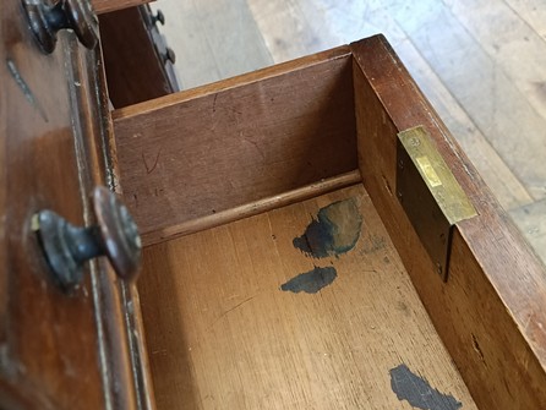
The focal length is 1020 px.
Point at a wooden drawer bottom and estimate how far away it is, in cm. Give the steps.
Position in the image: (293, 356)
Edge pixels: (156, 386), (432, 324)
Size in pixels = sqrt((432 - 156)^2 + (386 - 324)^2) = 283 px
Physical size: about 16.6 cm
Depth = focal length * physical size / size in pixels = 1020 * 16.6 / 283 = 59.8 cm
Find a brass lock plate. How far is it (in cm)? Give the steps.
Position in the image: (430, 195)
Edge pixels: (411, 127), (446, 278)
Size in pixels = sqrt((446 - 411)^2 + (278 - 127)^2) = 155 px
Physical size: about 8.2 cm
Depth = focal length * physical size / size in pixels = 1020 * 8.2 / 155 = 54.0 cm
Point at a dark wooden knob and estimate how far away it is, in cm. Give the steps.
Position in the image: (89, 240)
Edge pixels: (41, 246), (137, 234)
Size in pixels = sqrt((137 - 41)^2 + (246 - 234)^2) = 97 px
Physical size: about 3.6 cm
Depth = focal length * physical size / size in pixels = 1020 * 3.6 / 97 = 37.9 cm
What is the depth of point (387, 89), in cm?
58.0
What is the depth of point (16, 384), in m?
0.338
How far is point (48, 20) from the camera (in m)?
0.464
